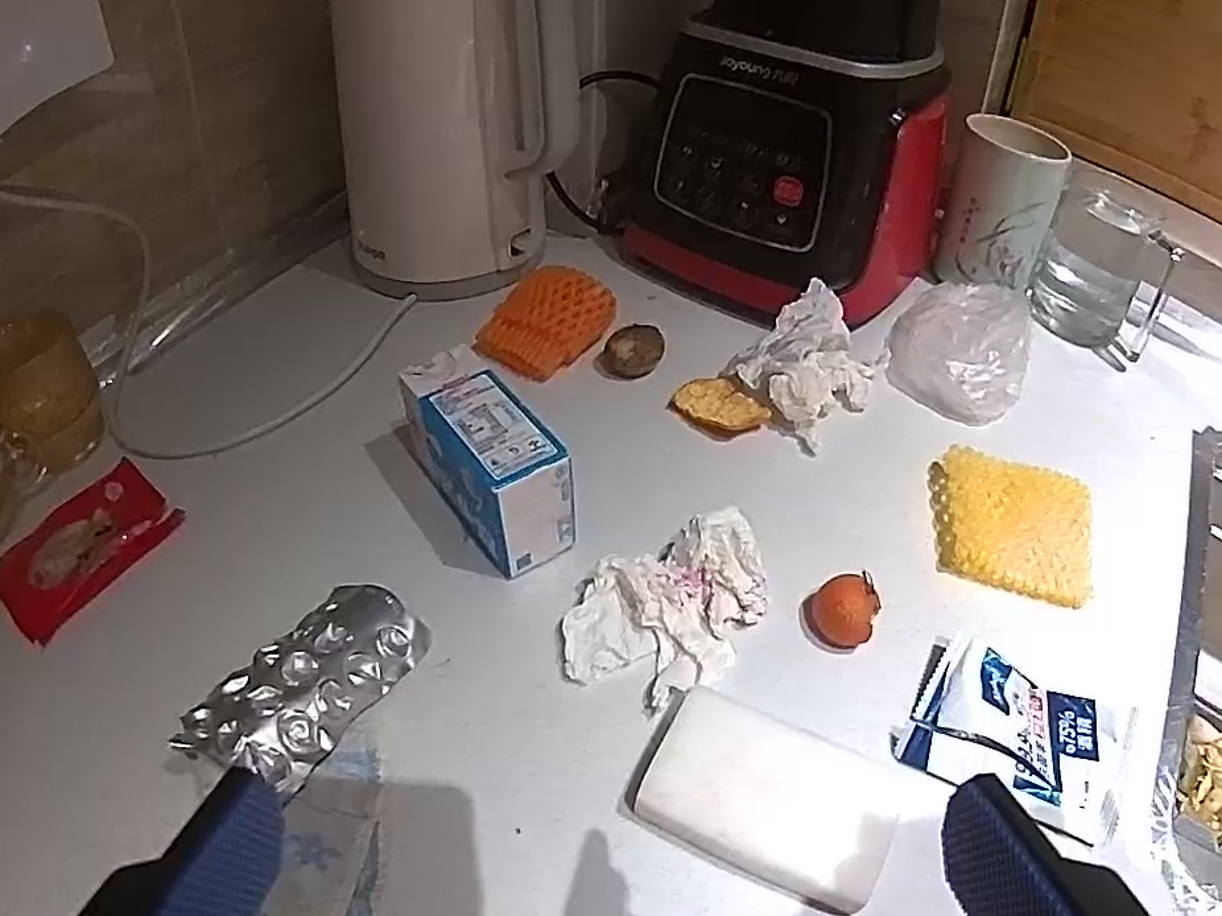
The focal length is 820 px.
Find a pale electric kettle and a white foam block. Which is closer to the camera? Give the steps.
Pale electric kettle: pixel (453, 36), depth ≈ 41.0 cm
White foam block: pixel (768, 799), depth ≈ 30.6 cm
Compare the depths: 30.6 < 41.0
Answer: white foam block
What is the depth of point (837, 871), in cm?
29.4
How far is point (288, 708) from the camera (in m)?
0.315
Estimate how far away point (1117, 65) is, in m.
0.526
